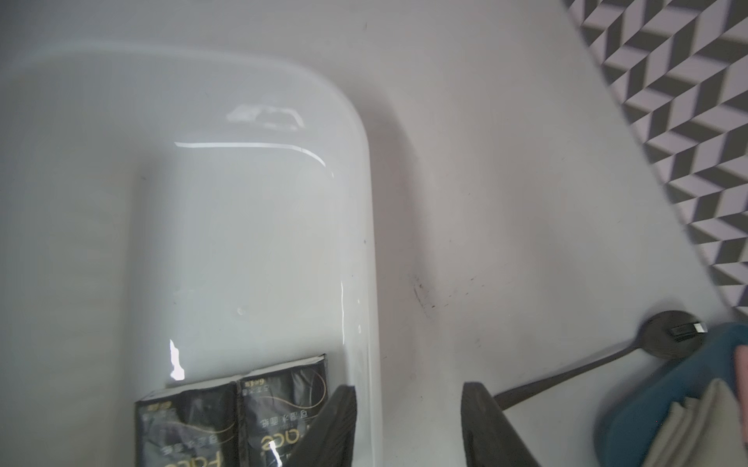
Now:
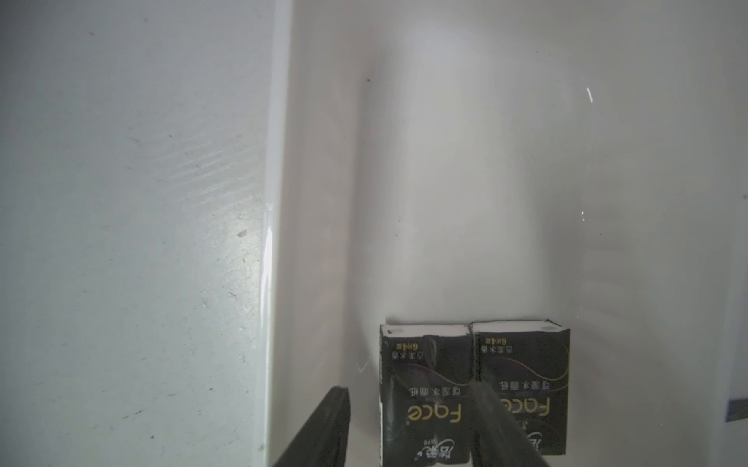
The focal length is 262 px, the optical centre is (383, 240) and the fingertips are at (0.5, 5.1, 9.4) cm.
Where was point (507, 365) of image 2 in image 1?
[267, 403]
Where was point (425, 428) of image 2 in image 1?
out of view
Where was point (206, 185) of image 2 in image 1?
out of view
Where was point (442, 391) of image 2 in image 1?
[198, 443]
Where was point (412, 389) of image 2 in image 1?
[165, 448]
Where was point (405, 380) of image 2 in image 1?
[157, 440]
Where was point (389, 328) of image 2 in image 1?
[156, 392]
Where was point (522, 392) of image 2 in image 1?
[282, 426]
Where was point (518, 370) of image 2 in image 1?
[277, 405]
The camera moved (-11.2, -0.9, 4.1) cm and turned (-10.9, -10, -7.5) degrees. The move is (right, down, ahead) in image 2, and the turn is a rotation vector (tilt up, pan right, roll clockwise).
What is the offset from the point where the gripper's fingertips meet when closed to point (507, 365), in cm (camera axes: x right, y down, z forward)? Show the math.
In image 1: (267, 403)
Lens distortion: small
With the camera's turn undone = (267, 403) rotated by (10.9, 10, 7.5) degrees = (311, 322)
Shift in x = 311 - 507 = -196 px
Pixels from centre = 311 - 383 = -72 px
Depth = (focal length × move right - pixels from centre × move ahead) / shift = (262 × (-11.2) - (-72) × 4.1) / (-196) = (-2934.4 - (-295.2)) / (-196) = -2639.2 / (-196) = 13.5 cm
Right of the camera ≈ 6.3 cm
Down from the camera ≈ 6.0 cm
Offset = (right, down, depth) - fingertips = (6.3, 6.0, 13.5) - (0.5, 5.1, 9.4) = (5.8, 0.9, 4.1) cm
Would the fingertips close on that exact spot? no
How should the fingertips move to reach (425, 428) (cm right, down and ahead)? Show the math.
In image 1: out of view, so can't triangulate
Depth ≈ 13.2 cm
Right of the camera ≈ 2.1 cm
Down from the camera ≈ 8.9 cm
Offset = (right, down, depth) - fingertips = (2.1, 8.9, 13.2) - (0.5, 5.1, 9.4) = (1.6, 3.8, 3.8) cm
Would the fingertips close on that exact spot? no
